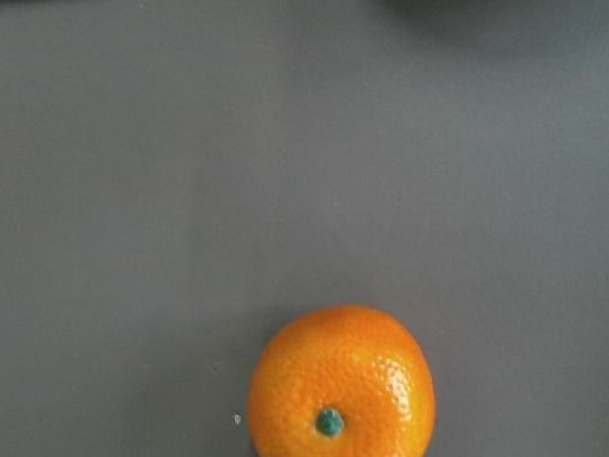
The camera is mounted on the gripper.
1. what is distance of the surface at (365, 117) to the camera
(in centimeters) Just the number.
24.5
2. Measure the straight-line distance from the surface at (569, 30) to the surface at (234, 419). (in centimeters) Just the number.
22.8
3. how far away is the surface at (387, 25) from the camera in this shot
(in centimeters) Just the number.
24.4
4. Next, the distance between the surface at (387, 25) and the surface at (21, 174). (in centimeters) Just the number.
18.8
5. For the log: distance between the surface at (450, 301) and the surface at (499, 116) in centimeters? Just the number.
8.4
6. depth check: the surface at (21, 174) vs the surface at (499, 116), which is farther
surface at (21, 174)
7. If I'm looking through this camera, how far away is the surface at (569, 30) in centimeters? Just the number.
23.2
